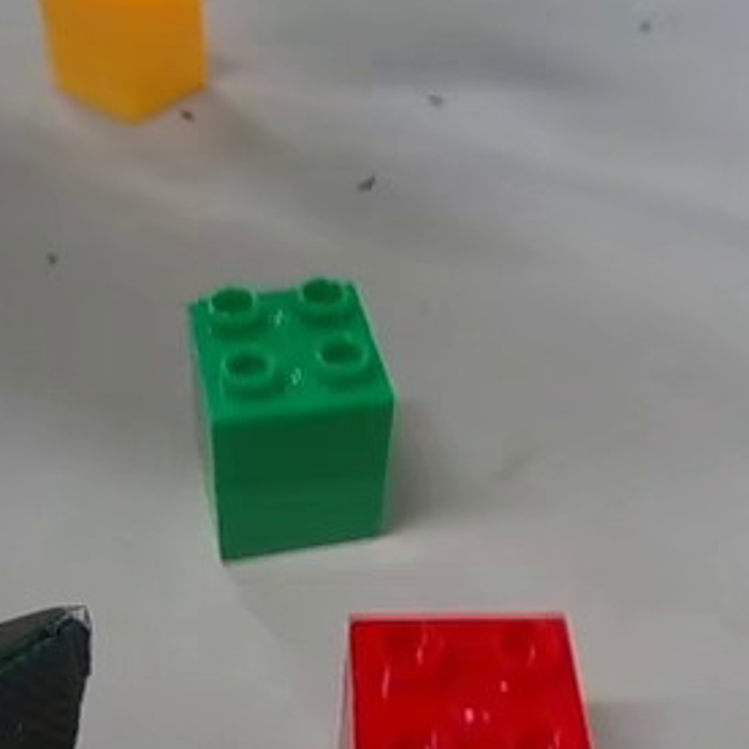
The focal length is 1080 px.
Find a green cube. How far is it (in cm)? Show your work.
Pixel: (297, 400)
Edges: (284, 291), (312, 545)
Apparent span = sqrt((312 - 284)^2 + (545 - 291)^2) = 256 px
Real span ≈ 4.4 cm
Depth = focal length * real span / apparent span = 1080 * 4.4 / 256 = 18.6 cm
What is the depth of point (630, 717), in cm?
17.2
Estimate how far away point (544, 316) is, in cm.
23.4
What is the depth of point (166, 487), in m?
0.200
